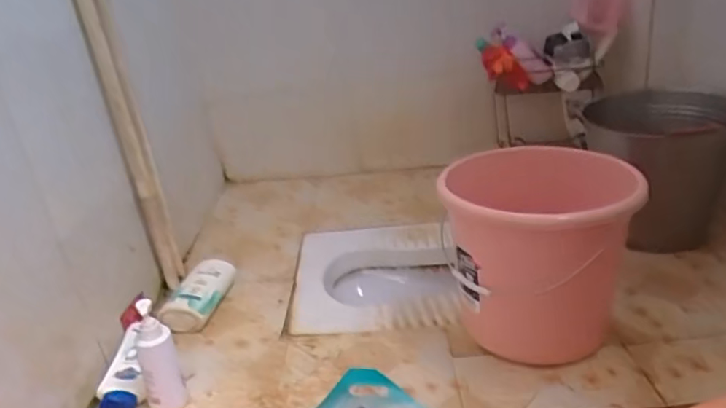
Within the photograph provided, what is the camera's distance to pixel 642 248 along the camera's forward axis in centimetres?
116.3

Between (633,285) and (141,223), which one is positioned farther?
(141,223)

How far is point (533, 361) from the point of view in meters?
0.928

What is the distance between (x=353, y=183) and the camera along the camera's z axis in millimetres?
1719

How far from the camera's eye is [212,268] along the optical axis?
4.019 feet

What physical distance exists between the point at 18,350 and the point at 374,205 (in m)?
0.970

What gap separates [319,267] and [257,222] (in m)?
0.296

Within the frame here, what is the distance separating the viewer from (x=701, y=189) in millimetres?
1095

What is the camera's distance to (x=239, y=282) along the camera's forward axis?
1.272 meters

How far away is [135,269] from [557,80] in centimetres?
106.8

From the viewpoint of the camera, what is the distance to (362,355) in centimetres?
100.6

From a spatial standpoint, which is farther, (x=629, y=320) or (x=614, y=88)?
(x=614, y=88)

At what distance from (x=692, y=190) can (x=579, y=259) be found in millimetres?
462

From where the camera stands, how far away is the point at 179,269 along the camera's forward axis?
1.284 m

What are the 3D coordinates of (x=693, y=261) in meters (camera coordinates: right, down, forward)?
(0.666, 0.117, 1.126)

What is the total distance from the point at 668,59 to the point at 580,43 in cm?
20.0

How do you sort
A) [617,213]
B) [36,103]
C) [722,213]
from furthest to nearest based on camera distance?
1. [722,213]
2. [36,103]
3. [617,213]

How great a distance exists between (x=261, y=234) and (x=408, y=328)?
573 mm

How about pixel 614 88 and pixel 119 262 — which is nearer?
pixel 119 262

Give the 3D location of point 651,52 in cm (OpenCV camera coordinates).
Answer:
(65.9, -34.6, 127.7)

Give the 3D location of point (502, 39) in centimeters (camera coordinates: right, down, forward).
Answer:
(35.0, -41.3, 140.2)

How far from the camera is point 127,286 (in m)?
1.122

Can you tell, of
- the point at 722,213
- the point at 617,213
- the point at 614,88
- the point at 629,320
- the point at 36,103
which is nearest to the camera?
the point at 617,213
